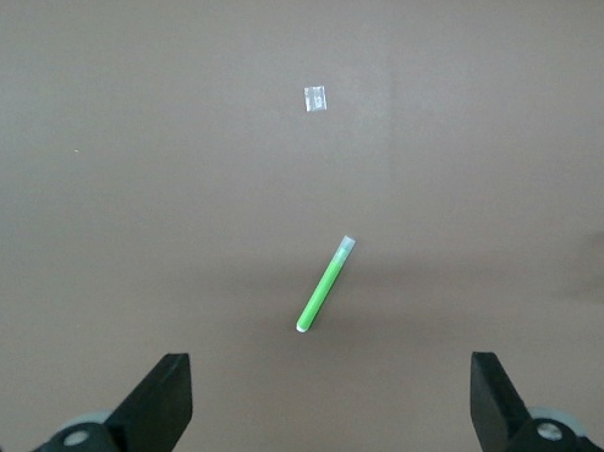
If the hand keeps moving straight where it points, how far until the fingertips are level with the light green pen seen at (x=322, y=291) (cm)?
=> 41.7 cm
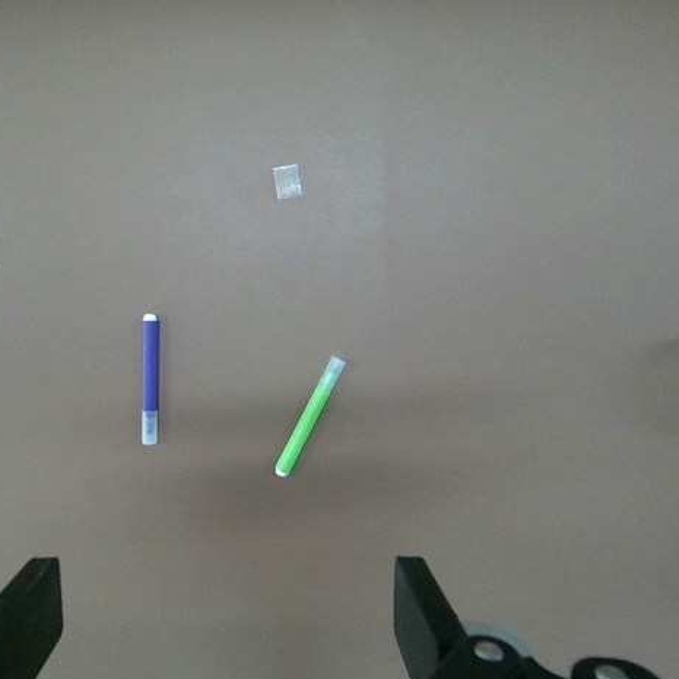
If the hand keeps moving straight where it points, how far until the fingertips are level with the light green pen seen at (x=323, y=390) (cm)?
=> 39.6 cm
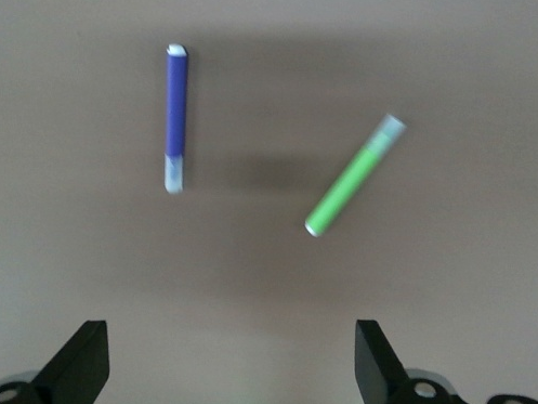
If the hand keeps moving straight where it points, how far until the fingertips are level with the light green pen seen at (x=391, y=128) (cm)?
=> 20.1 cm
